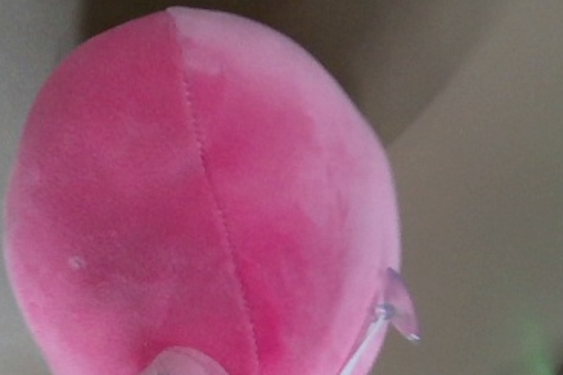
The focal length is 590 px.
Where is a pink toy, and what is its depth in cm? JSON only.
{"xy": [202, 216], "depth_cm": 16.0}
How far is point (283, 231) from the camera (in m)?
0.164
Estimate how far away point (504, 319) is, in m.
0.469
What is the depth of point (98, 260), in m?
0.162
